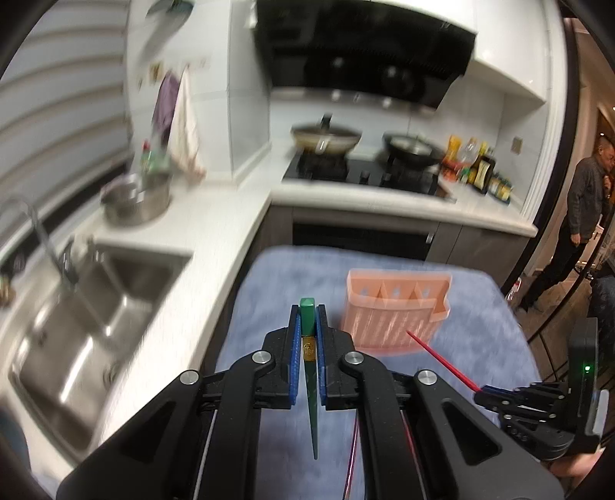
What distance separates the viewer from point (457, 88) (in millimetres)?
930

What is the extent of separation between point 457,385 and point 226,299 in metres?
0.503

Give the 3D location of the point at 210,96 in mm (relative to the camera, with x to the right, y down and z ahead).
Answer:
(-329, -515, 625)

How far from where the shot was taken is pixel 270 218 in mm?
902

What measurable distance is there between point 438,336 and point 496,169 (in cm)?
129.0

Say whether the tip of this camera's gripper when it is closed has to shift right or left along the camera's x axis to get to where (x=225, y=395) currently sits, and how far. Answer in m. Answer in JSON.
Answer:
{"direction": "left", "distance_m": 0.025}

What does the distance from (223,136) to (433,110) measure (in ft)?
3.521

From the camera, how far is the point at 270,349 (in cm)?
8.8

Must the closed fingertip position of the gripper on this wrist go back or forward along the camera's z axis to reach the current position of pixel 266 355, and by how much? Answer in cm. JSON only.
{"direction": "back", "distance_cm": 5.2}

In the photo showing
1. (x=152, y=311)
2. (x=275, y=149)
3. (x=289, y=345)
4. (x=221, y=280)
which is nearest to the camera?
(x=289, y=345)

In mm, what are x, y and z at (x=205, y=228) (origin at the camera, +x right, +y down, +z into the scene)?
(-291, -60, 621)

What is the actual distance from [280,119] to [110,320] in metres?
1.253

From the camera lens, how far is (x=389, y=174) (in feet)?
3.435

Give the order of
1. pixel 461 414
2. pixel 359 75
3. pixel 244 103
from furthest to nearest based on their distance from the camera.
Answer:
pixel 359 75 > pixel 244 103 > pixel 461 414

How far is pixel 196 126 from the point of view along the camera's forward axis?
0.680 m

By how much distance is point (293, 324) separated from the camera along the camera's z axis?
0.335 feet

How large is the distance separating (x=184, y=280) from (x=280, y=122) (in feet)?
3.557

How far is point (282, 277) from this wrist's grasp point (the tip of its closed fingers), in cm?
44.3

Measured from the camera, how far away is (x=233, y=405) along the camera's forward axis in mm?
55

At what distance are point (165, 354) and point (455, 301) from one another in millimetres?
636

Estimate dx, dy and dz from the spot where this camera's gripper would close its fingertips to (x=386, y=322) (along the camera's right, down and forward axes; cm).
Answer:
(12.5, 8.1, 21.8)

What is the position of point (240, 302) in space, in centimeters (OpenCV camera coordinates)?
(-15.4, 12.0, 51.1)

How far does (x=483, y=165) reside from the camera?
0.941 metres

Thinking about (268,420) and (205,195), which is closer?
(268,420)

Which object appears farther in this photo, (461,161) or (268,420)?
(461,161)

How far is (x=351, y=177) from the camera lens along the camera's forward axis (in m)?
0.990

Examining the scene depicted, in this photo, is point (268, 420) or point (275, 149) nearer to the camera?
point (268, 420)
